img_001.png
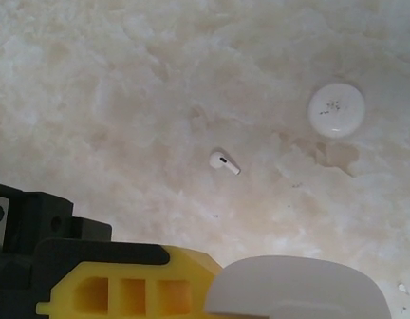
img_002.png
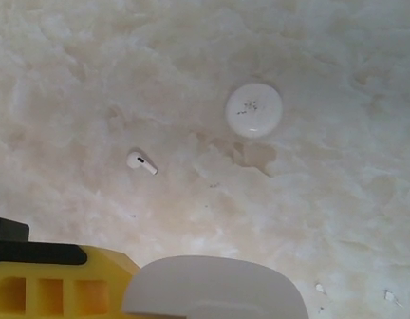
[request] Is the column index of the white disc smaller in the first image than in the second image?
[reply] No.
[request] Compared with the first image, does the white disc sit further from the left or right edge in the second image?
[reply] Right.
